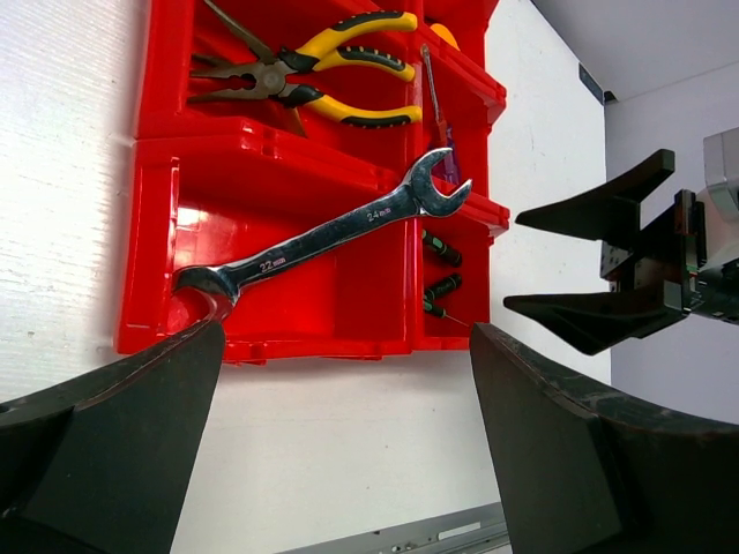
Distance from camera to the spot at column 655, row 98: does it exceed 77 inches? No.
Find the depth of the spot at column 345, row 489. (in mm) 369 millimeters.
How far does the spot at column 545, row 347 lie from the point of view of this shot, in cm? 61.7 centimeters.
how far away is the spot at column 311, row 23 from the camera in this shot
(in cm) 31.1 centimeters.
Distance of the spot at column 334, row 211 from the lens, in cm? 33.8 centimeters.
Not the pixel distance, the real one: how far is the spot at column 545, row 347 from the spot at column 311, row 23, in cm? 49.8 centimeters.
